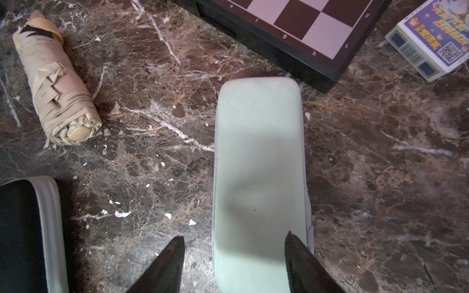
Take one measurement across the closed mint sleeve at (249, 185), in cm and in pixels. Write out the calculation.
True size ~ 7.4 cm
Edges: (213, 187), (306, 184)
Size in the image = sqrt((306 - 213)**2 + (187 - 184)**2) = 93 px
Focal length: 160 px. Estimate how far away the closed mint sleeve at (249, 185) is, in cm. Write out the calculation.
Distance from the camera = focal length * true size / size in the image = 160 * 7.4 / 93 = 12.7 cm
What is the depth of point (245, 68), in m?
0.192
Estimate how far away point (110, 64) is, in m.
0.219
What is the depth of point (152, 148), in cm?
19.7
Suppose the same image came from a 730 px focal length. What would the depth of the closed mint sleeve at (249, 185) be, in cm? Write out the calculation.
Distance from the camera = focal length * true size / size in the image = 730 * 7.4 / 93 = 58.1 cm
